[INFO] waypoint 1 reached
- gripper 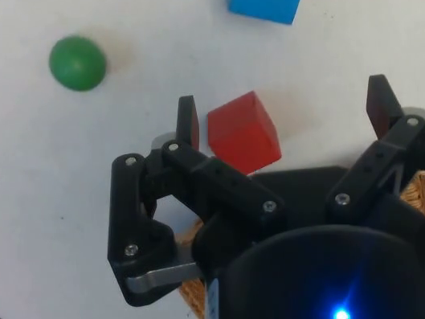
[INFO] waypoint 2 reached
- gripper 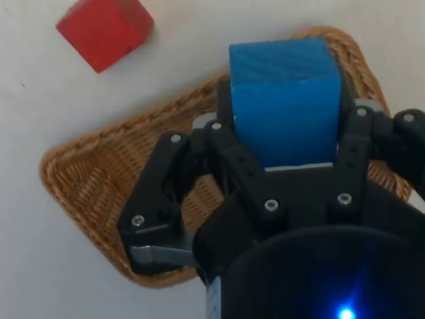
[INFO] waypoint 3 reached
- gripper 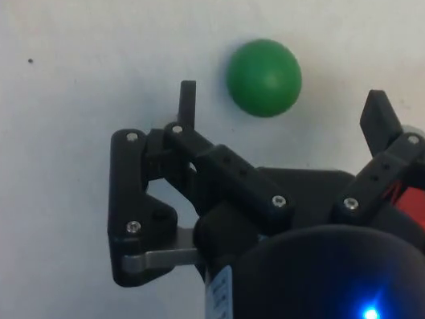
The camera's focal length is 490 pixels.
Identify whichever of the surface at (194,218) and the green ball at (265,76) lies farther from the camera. surface at (194,218)
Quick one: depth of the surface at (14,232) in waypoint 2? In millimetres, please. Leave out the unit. 569
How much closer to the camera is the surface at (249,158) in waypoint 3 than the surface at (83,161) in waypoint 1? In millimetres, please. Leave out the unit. 161
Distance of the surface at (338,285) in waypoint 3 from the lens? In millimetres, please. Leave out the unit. 105
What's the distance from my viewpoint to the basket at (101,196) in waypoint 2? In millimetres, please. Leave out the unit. 487
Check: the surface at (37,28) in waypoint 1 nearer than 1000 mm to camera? Yes
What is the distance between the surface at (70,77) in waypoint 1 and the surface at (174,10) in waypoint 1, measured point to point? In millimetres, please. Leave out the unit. 99
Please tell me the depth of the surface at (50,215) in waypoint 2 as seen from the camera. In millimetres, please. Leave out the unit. 552
